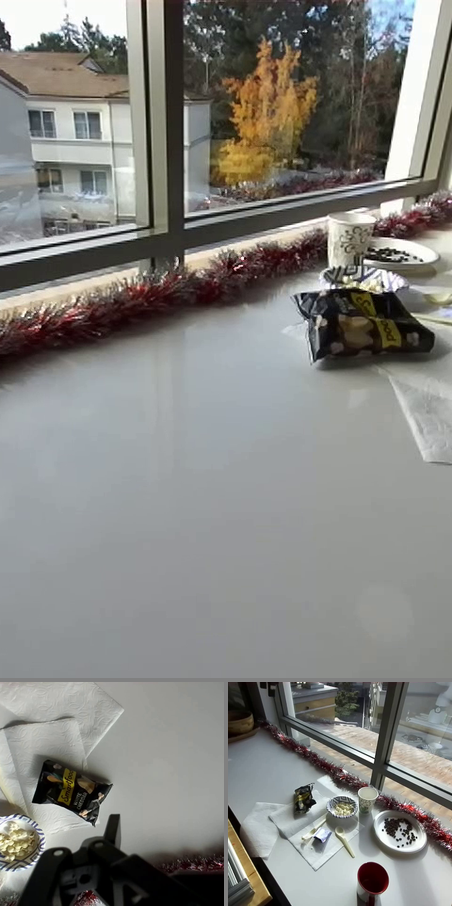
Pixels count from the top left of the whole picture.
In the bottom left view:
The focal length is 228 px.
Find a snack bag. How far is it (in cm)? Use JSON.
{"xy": [71, 789], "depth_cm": 54.2}
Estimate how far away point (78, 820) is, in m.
0.61
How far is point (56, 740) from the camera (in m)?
0.57
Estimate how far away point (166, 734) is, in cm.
60.8
